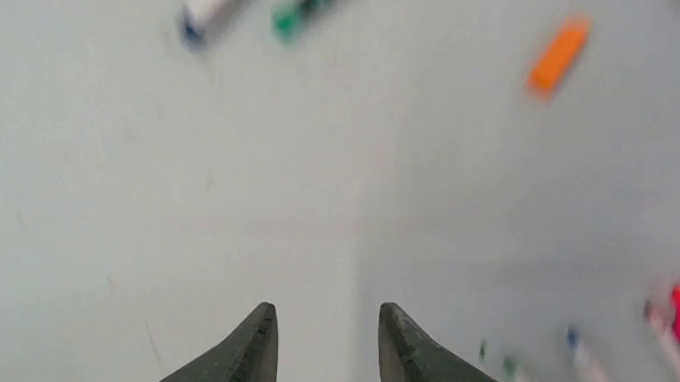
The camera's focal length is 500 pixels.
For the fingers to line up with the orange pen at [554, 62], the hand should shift 9.8 cm to the right.
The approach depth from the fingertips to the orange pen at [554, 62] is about 12.0 cm.
